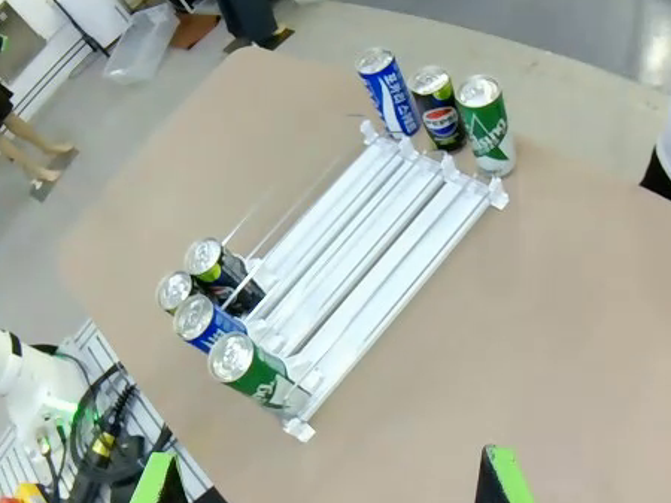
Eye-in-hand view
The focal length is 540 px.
**Question:** Give me the range from the camera to the spot at [379, 158]. (Unit: centimeters)
**Answer:** The camera is separated from the spot at [379, 158] by 75.3 centimetres.

**Question:** Tell me which of the spot at [506, 126] and the spot at [41, 306] is more distant from the lens.
**Answer:** Given the spot at [506, 126] and the spot at [41, 306], the farther one from the lens is the spot at [41, 306].

**Question:** What is the true 3D distance from the spot at [324, 18] to the spot at [379, 158]? (Unit: centimeters)
**Answer:** The distance from the spot at [324, 18] to the spot at [379, 158] is 221.5 centimetres.

**Question:** For this image, determine the depth of the spot at [576, 478]. (Unit: centimeters)
**Answer:** Looking through the camera, the spot at [576, 478] is about 45.5 centimetres away.

**Question:** Please give distance of the spot at [576, 478] from the spot at [322, 12]. (Unit: centimeters)
**Answer:** The vector from the spot at [576, 478] to the spot at [322, 12] has a length of 272.6 centimetres.

**Question:** What's the depth to the spot at [488, 239]? (Unit: centimeters)
**Answer:** The picture puts the spot at [488, 239] at a depth of 62.8 centimetres.

**Question:** how far is the spot at [488, 239] from the spot at [506, 126] in real life
(Unit: centimeters)
**Answer:** Measured point to point, the spot at [506, 126] and the spot at [488, 239] are 13.6 centimetres apart.

